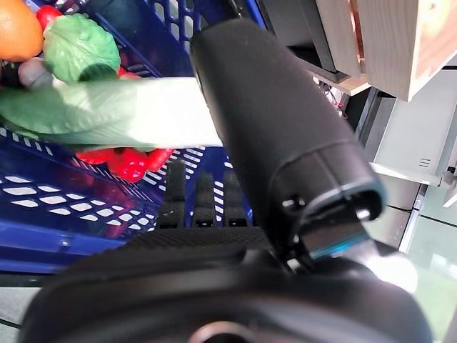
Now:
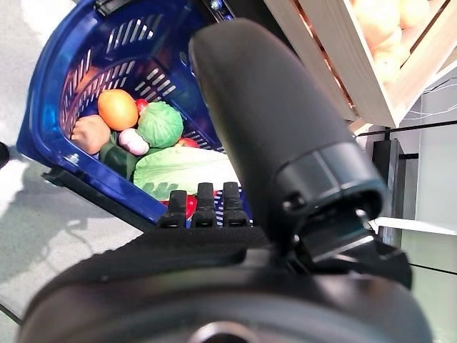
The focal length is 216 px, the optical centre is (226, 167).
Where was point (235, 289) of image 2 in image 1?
on the gripper
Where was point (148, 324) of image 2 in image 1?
on the gripper
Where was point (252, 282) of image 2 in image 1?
on the gripper
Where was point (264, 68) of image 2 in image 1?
moved
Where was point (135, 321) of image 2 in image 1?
on the gripper
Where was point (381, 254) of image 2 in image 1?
on the gripper
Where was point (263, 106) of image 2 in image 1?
on the gripper
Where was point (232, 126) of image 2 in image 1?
on the gripper
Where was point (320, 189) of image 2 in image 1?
on the gripper
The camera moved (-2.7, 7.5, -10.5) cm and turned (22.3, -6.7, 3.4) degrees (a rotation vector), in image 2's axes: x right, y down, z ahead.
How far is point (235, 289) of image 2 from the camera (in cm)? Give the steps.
Match in image 1: it moves with the camera, so can't triangulate
Estimated depth ≈ 4.7 cm
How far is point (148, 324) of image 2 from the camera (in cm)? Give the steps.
Match in image 1: it moves with the camera, so can't triangulate
Estimated depth ≈ 4.2 cm
